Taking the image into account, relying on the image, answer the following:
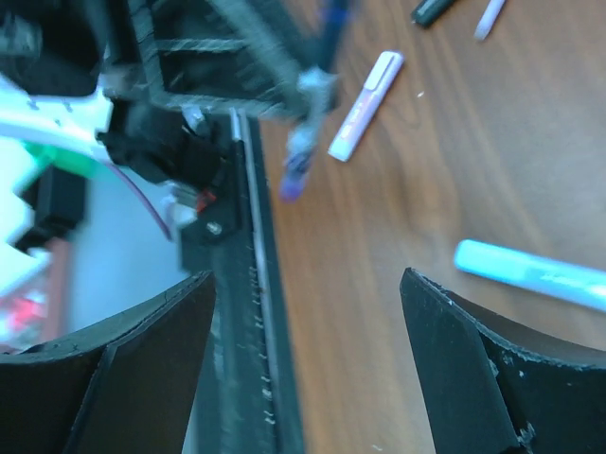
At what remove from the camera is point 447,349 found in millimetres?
99

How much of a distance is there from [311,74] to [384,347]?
252 mm

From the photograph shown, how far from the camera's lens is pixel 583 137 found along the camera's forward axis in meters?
0.261

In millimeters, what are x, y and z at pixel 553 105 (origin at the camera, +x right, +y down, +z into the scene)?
(183, -96, 277)

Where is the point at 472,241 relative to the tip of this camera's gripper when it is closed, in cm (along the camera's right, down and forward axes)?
(12.2, -1.1, 12.6)

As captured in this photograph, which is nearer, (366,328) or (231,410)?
(366,328)

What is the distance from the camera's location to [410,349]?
0.299 metres

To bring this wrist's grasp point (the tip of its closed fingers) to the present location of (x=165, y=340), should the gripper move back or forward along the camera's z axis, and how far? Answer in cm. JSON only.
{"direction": "back", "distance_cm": 5.2}

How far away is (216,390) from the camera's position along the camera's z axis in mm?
408

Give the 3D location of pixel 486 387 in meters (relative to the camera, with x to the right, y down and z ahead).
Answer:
(0.037, 0.032, 0.077)

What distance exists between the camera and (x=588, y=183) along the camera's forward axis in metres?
0.253

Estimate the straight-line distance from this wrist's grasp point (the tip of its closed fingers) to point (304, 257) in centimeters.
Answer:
23.7

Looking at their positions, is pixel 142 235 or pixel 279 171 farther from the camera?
pixel 142 235

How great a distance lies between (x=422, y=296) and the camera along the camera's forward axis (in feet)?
0.395

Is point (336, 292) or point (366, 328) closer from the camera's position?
point (366, 328)

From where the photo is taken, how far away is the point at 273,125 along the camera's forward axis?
18.34 inches

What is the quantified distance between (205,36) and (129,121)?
271mm

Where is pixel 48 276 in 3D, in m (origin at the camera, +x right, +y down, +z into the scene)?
(-0.495, 0.083, 0.697)

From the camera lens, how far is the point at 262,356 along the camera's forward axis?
386mm

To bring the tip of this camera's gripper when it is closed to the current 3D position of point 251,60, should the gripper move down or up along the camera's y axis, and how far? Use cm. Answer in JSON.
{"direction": "up", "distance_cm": 7.8}

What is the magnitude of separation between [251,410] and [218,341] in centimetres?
8.6

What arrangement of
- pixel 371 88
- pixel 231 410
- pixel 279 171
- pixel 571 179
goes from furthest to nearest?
pixel 279 171, pixel 231 410, pixel 371 88, pixel 571 179

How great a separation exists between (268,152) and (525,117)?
0.913ft

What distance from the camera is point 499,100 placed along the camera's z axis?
11.94 inches

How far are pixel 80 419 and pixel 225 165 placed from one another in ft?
1.433

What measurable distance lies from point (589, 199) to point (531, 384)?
0.248 meters

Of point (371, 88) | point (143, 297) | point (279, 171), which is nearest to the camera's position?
point (371, 88)
